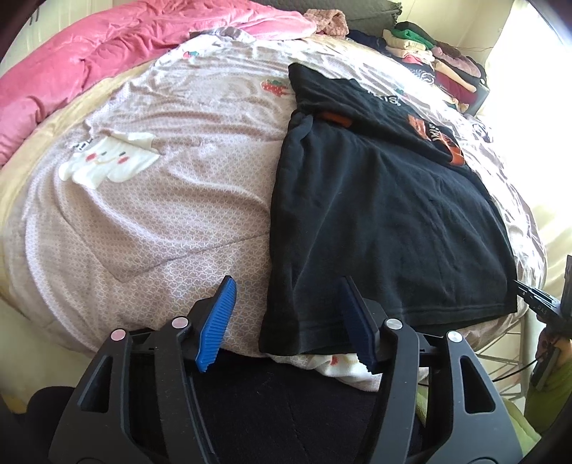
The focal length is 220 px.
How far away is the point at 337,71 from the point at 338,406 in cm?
60.9

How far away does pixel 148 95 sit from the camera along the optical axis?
0.259 metres

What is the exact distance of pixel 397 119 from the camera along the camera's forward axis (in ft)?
1.058

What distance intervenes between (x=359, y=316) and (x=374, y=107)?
0.362m

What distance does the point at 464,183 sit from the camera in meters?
0.284

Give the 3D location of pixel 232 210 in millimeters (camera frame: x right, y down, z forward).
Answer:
(-39, -12, 159)

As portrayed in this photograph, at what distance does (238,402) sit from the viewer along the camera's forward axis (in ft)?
0.322

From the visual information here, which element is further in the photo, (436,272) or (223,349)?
(436,272)

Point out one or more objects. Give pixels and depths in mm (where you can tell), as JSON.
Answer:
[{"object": "pink duvet", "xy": [89, 60]}, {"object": "black shirt", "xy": [375, 213], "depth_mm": 187}]

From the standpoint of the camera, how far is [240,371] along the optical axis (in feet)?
0.371

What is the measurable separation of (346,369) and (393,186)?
7.21 inches

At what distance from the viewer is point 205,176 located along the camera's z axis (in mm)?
170

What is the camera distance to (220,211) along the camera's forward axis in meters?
0.156

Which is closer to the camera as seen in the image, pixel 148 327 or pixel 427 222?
pixel 148 327

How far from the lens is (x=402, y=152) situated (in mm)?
272

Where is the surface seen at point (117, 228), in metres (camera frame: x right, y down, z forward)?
(-0.123, 0.001, 0.127)

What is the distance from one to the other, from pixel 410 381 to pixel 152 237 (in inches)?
6.16

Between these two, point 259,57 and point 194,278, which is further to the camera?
point 259,57
